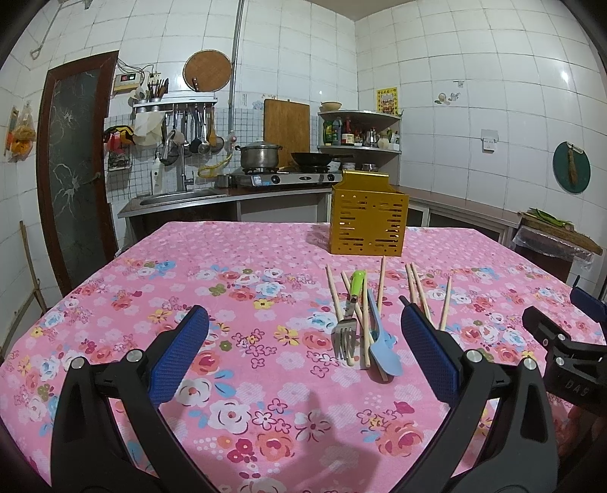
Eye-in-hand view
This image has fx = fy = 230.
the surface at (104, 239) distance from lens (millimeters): 1195
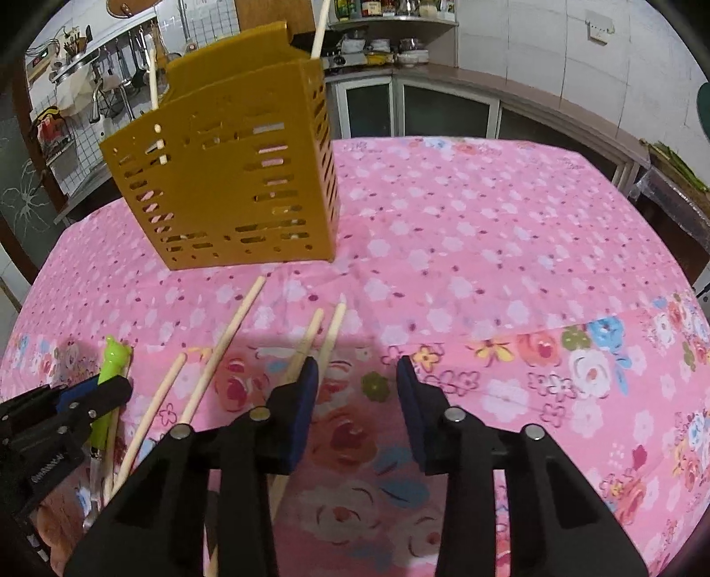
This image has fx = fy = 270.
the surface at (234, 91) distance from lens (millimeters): 98
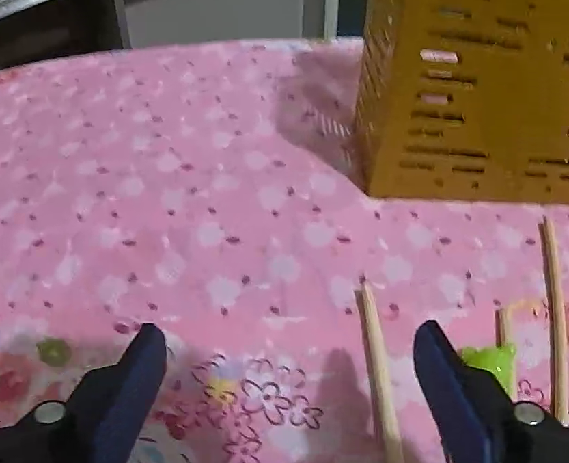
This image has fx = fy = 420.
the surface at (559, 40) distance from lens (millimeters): 154
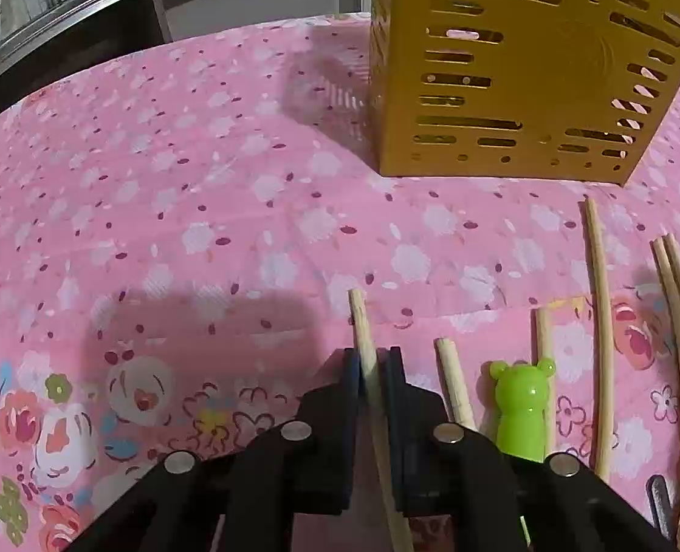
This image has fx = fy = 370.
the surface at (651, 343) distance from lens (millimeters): 122
